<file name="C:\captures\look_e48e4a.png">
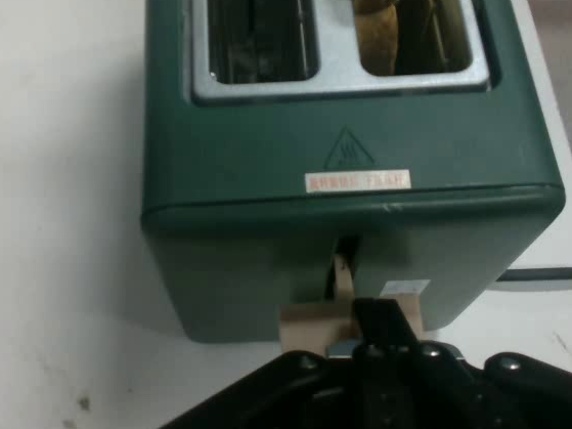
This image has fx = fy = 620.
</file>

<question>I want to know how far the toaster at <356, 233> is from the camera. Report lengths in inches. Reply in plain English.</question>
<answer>It's about 7.4in away.</answer>
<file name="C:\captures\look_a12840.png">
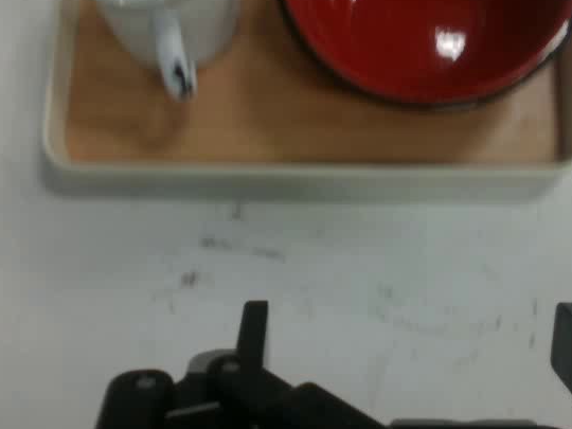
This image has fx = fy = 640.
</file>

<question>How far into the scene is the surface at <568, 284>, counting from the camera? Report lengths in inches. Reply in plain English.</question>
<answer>The surface at <568, 284> sits about 14.1in away.</answer>
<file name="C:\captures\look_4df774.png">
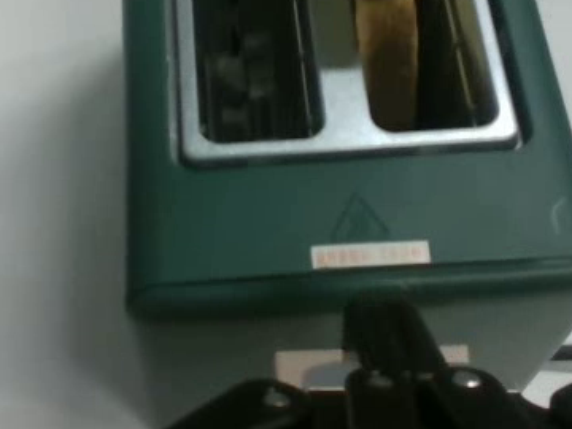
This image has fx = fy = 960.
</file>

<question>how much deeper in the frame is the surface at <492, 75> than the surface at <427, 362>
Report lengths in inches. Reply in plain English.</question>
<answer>4.9in behind.</answer>
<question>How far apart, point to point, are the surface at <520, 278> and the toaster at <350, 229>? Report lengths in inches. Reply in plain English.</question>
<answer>That's roughly 1.8in.</answer>
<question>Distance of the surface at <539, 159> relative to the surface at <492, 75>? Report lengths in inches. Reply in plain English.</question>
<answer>About 1.1in, straight-line.</answer>
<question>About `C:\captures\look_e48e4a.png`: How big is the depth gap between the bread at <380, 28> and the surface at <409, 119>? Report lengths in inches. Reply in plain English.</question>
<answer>1.2in more distance.</answer>
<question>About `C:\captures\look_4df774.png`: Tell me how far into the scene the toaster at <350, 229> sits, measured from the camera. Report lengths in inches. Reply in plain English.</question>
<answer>Somewhere near 10.2in.</answer>
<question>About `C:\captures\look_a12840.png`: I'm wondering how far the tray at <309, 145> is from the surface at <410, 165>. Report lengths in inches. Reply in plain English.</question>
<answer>About 2.4in apart.</answer>
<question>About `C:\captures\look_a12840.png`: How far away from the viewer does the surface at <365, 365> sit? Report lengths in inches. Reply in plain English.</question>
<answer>It's about 14.0in away.</answer>
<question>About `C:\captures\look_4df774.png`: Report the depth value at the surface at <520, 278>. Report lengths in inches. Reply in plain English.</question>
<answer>Its depth is about 10.1in.</answer>
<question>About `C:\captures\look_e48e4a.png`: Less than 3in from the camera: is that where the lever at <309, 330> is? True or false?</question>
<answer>False</answer>
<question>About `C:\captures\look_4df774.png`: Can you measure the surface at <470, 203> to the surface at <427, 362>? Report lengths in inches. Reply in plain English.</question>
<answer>That's roughly 4.6in.</answer>
